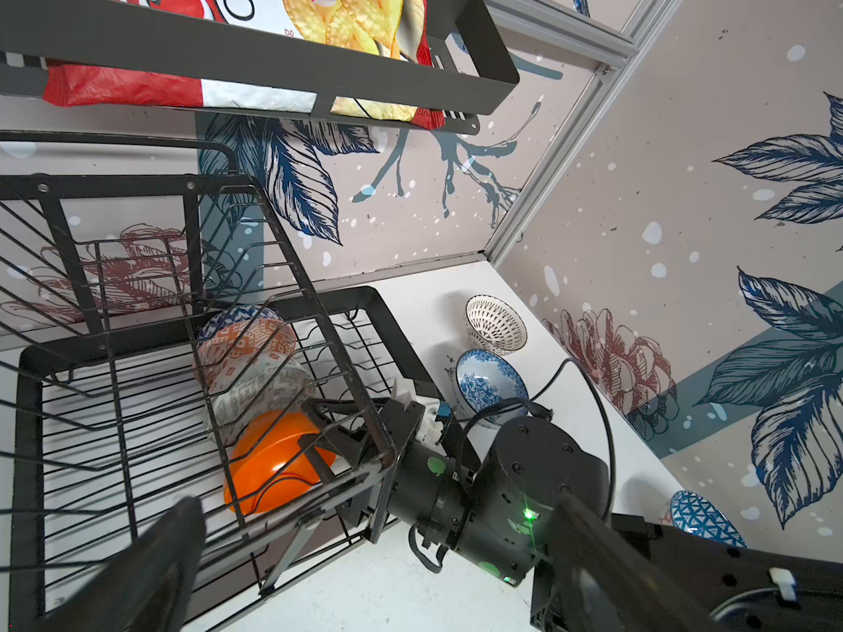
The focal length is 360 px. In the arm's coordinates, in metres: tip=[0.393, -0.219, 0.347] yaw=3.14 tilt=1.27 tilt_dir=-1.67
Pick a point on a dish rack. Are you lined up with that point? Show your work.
Dish rack: pixel (27, 464)
Where the gripper would land, going straight down: below the picture
Error right in the picture ≈ -0.223 m
Error up in the picture ≈ 0.102 m
Picture right, in the arm's axes = (cos(yaw), sin(yaw)) = (cos(3.14), sin(3.14)) = (-1.000, 0.002)
Picture up, in the arm's axes = (-sin(yaw), cos(yaw)) = (-0.002, -1.000)
Move = error right · picture right + error up · picture up = -0.223 · (-1.000, 0.002) + 0.102 · (-0.002, -1.000) = (0.223, -0.102) m
Goal = tip + move = (0.393, -0.219) + (0.223, -0.102) = (0.616, -0.321) m
Length of the move = √(0.223² + (-0.102)²) = 0.245 m
Lined up (within 0.02 m)? 0.245 ≥ 0.02, so no
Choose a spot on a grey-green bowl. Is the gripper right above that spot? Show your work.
Grey-green bowl: pixel (253, 398)
Where the gripper would land, going straight down: below the picture
Error right in the picture ≈ -0.049 m
Error up in the picture ≈ 0.159 m
Picture right, in the arm's axes = (cos(yaw), sin(yaw)) = (cos(3.14), sin(3.14)) = (-1.000, 0.002)
Picture up, in the arm's axes = (-sin(yaw), cos(yaw)) = (-0.002, -1.000)
Move = error right · picture right + error up · picture up = -0.049 · (-1.000, 0.002) + 0.159 · (-0.002, -1.000) = (0.049, -0.159) m
Goal = tip + move = (0.393, -0.219) + (0.049, -0.159) = (0.442, -0.378) m
Length of the move = √(0.049² + (-0.159)²) = 0.166 m
Lined up (within 0.02 m)? 0.166 ≥ 0.02, so no
